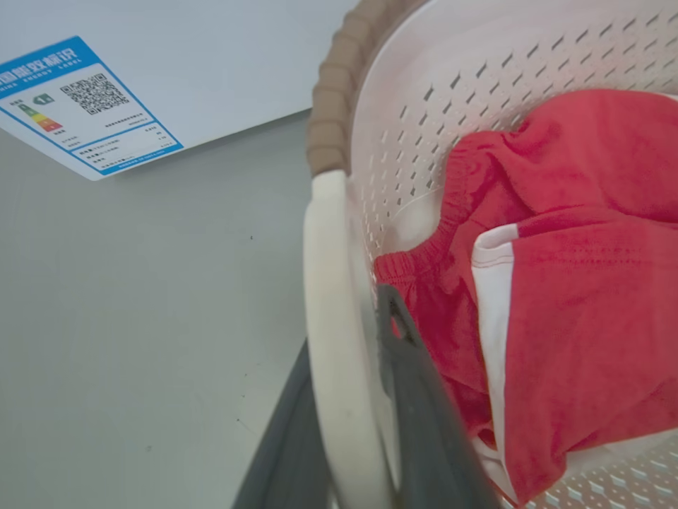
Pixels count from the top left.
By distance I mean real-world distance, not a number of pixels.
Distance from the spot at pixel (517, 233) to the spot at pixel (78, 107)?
About 23.8 centimeters.
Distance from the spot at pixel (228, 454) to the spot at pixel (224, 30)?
About 26.1 centimeters.
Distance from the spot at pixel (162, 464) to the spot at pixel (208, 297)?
About 11.9 centimeters.
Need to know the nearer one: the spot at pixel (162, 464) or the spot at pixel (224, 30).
The spot at pixel (224, 30).
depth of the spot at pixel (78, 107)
About 19.3 centimeters.
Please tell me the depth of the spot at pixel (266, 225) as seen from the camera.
About 26.7 centimeters.
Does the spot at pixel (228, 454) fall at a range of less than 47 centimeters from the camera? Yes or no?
Yes.
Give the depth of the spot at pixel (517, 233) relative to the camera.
About 14.9 centimeters.
